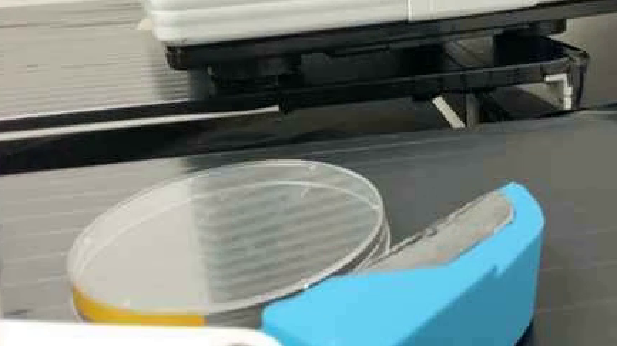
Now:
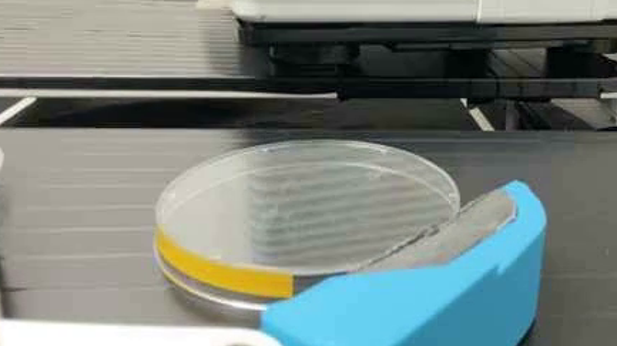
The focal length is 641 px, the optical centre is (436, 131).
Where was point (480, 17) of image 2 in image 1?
[412, 16]
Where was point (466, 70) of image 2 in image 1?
[408, 69]
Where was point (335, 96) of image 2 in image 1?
[278, 108]
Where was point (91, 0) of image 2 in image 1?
[28, 33]
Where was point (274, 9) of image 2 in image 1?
[196, 31]
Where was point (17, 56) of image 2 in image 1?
out of view
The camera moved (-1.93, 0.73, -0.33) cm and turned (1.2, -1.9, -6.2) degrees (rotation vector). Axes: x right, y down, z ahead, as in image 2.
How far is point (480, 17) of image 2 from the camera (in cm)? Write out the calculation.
In image 1: (412, 16)
Lens distortion: small
Without the rotation = (412, 16) rotated by (-1.2, 1.9, 6.2) degrees = (445, 29)
Disparity in x = 445 − 480 = -35 px
Pixels from centre = 445 − 436 = 9 px
Depth = (focal length × move right − pixels from centre × move ahead) / disparity = (641 × (-1.93) − 9 × (-0.33)) / (-35) = (-1237.13 − (-2.97)) / (-35) = -1234.16 / (-35) = 35.3 cm
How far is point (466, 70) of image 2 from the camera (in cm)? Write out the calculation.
In image 1: (408, 69)
Lens distortion: small
Without the rotation = (408, 69) rotated by (-1.2, 1.9, 6.2) degrees = (435, 81)
Disparity in x = 435 − 466 = -31 px
Pixels from centre = 435 − 436 = -1 px
Depth = (focal length × move right − pixels from centre × move ahead) / disparity = (641 × (-1.93) − (-1) × (-0.33)) / (-31) = (-1237.13 − 0.33) / (-31) = -1237.46 / (-31) = 39.9 cm
